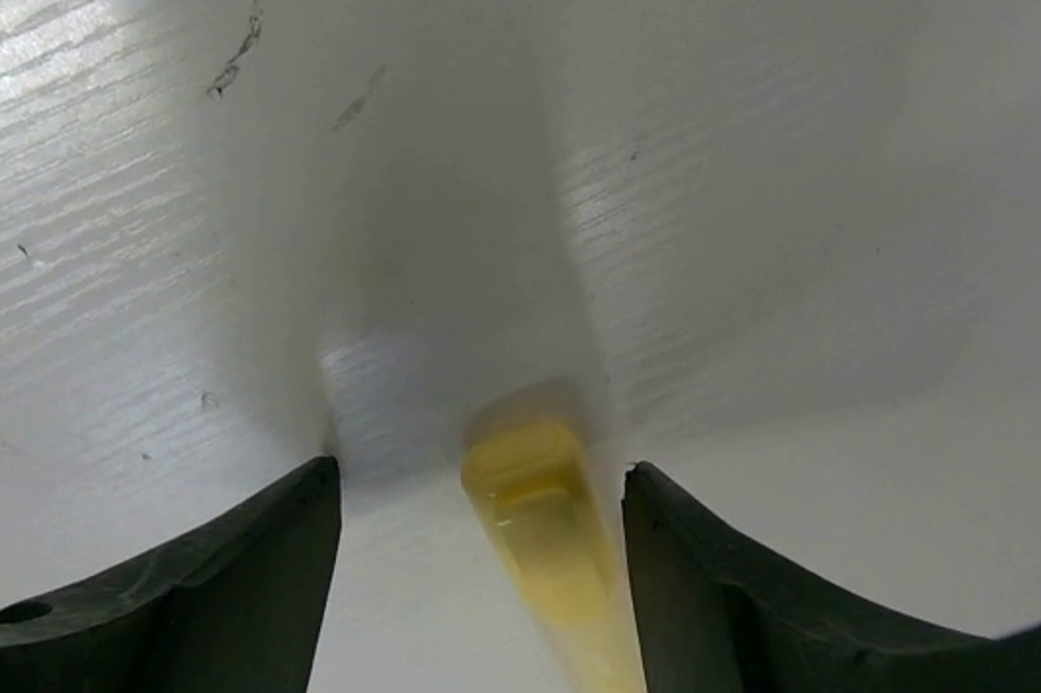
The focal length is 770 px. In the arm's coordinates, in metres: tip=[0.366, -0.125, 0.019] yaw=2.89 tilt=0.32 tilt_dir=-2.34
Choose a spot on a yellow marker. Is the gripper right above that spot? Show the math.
Yellow marker: at (524, 477)
Going straight down, the gripper lands at: (479, 477)
Offset right in the image ≈ 0.008 m
Offset up in the image ≈ 0.006 m
Image right, in the arm's axes = (cos(yaw), sin(yaw)) = (cos(2.89), sin(2.89)) = (-0.969, 0.249)
Image up, in the arm's axes = (-sin(yaw), cos(yaw)) = (-0.249, -0.969)
Move = offset right × image right + offset up × image up = 0.008 × (-0.969, 0.249) + 0.006 × (-0.249, -0.969) = (-0.009, -0.004) m
Target = tip + move = (0.366, -0.125) + (-0.009, -0.004) = (0.357, -0.129) m
Distance to move = √((-0.009)² + (-0.004)²) = 0.010 m
Lined up (within 0.02 m)? 0.010 < 0.02, so yes
